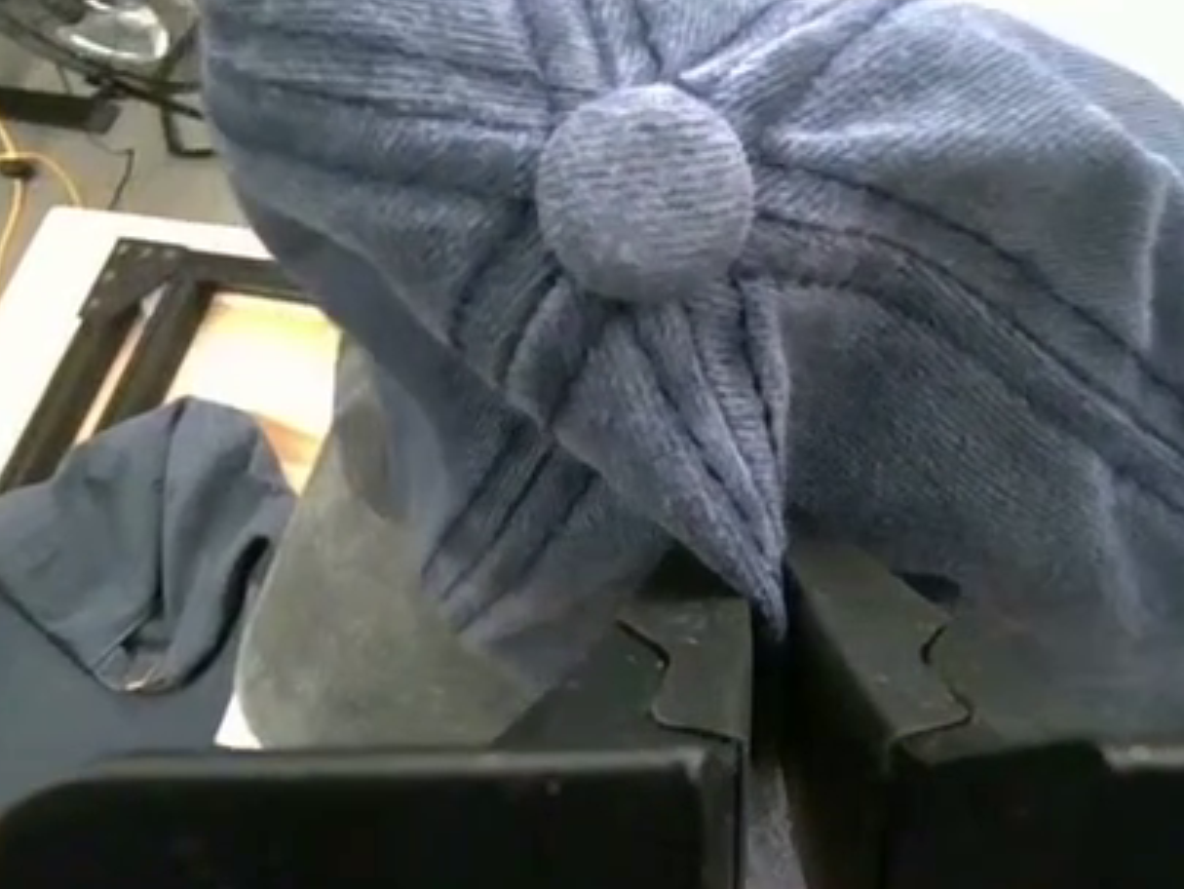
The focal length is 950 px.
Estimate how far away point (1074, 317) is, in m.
0.096
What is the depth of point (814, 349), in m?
0.099
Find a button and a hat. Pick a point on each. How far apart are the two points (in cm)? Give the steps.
Button: at (644, 173), depth ≈ 8.9 cm
Hat: at (112, 554), depth ≈ 51.1 cm
Difference in the image plane ≈ 32.5 cm
Depth difference = 51.1 − 8.9 = 42.2 cm
Total distance = √(difference in the image plane² + depth difference²) = √(32.5² + 42.2²) = 53.3 cm
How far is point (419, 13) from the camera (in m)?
0.094
